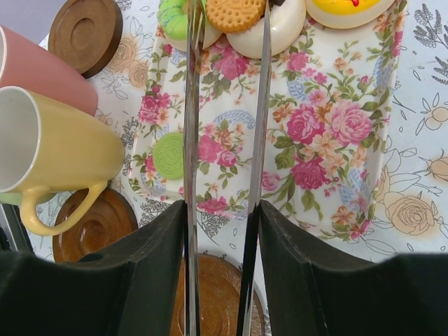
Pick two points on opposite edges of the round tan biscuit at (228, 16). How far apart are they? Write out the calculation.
True size ≈ 4.2 cm
Endpoints: (207, 16), (260, 16)
Apparent size = 260 - 207 = 53 px
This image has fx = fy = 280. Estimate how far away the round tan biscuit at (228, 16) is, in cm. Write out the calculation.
Depth = focal length · true size / apparent size = 280 · 4.2 / 53 = 22.2 cm
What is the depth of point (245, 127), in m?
0.241
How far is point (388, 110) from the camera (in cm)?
18.8
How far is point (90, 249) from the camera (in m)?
0.286
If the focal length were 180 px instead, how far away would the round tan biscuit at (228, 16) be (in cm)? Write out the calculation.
Depth = focal length · true size / apparent size = 180 · 4.2 / 53 = 14.3 cm
